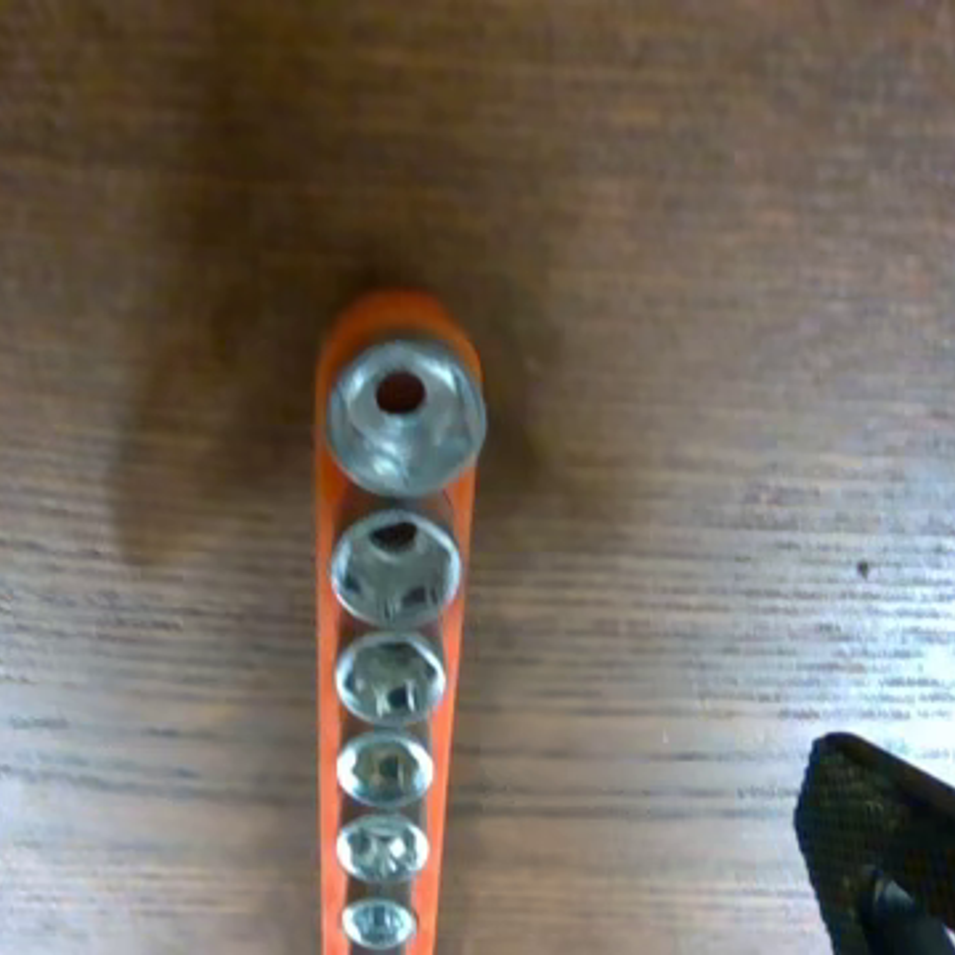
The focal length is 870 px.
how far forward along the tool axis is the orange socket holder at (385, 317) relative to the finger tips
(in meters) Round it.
Roughly 0.02 meters ahead of the tips.
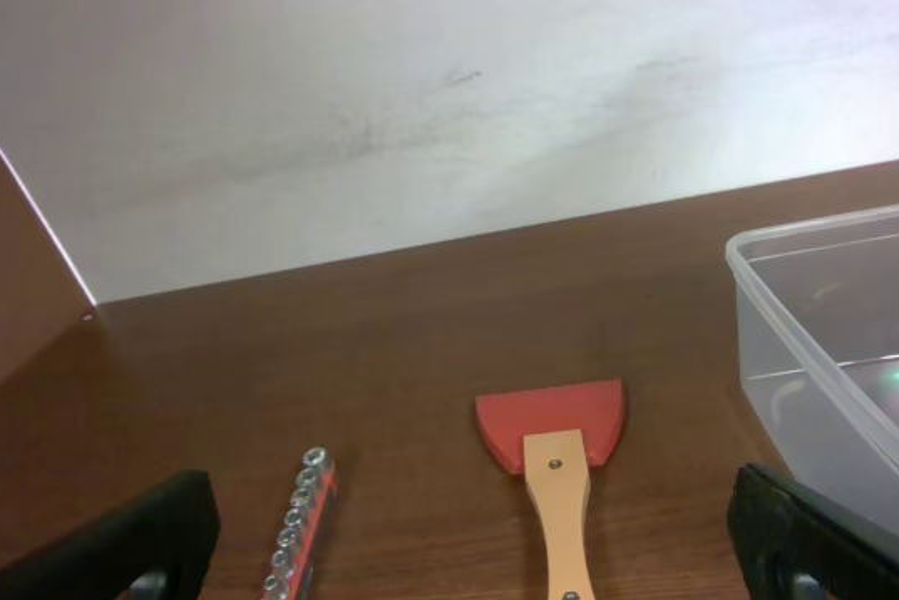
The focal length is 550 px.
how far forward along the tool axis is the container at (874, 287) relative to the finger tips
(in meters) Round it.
Roughly 0.21 meters ahead of the tips.
